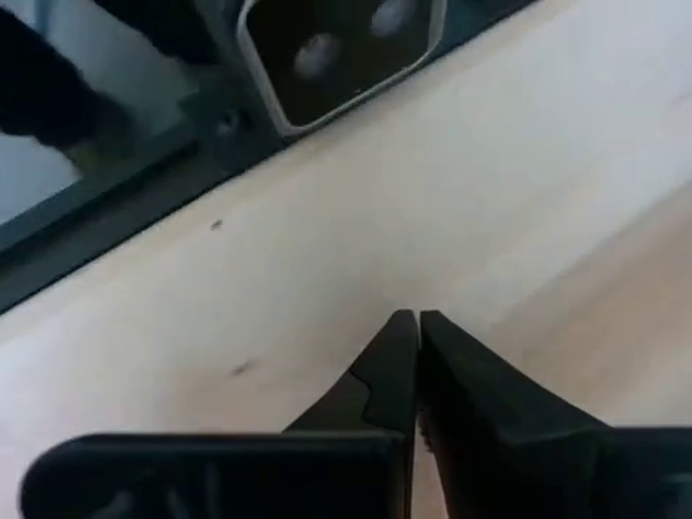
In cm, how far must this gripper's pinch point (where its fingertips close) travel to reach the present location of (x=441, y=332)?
1.8

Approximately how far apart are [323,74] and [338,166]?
27 mm

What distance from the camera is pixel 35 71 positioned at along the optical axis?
12.7 centimetres

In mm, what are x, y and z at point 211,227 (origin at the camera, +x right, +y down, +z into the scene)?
(-34, -8, 121)

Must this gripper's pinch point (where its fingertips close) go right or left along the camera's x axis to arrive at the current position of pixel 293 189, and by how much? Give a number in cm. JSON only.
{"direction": "left", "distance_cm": 3.2}

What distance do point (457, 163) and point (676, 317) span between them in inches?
2.67

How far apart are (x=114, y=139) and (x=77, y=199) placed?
1.8 cm

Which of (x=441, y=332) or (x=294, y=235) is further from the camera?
(x=294, y=235)

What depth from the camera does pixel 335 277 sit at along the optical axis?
117 millimetres

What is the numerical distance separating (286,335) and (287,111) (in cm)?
5.2

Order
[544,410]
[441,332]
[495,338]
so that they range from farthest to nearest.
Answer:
[495,338] > [441,332] > [544,410]

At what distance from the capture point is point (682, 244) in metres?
0.114

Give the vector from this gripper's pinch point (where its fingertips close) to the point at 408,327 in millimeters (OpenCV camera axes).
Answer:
(-6, -4, -14)

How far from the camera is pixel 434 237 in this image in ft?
0.385

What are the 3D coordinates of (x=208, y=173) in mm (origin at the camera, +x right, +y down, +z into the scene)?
(-35, -22, 122)

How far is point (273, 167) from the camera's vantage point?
0.122 metres

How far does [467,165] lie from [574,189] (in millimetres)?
29

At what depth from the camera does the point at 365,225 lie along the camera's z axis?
0.119 m

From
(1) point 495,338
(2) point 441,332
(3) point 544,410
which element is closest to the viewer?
(3) point 544,410

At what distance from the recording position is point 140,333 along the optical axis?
0.117 meters

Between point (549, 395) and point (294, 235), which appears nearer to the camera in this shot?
point (549, 395)

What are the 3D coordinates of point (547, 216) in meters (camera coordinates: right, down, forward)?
(0.052, -0.011, 0.117)

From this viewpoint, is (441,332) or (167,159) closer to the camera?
(441,332)

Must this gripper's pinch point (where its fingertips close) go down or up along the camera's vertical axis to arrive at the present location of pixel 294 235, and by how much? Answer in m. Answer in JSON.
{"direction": "up", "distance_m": 0.024}

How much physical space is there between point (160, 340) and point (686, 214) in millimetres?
137

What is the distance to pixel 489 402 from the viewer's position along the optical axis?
0.064m

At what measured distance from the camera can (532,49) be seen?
124 millimetres
